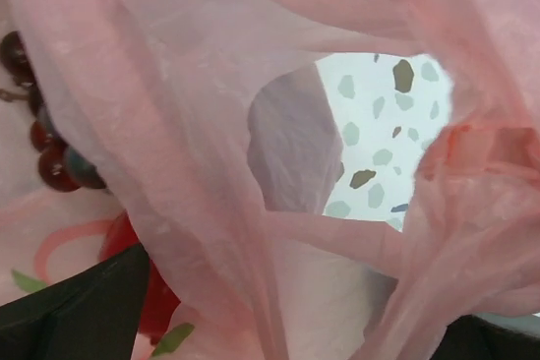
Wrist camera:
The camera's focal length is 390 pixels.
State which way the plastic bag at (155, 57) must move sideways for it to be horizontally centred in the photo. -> Right
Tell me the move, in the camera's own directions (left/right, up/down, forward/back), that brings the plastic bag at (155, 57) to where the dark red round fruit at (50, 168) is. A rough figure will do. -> Left: 0.04 m; down: 0.05 m; back: 0.02 m
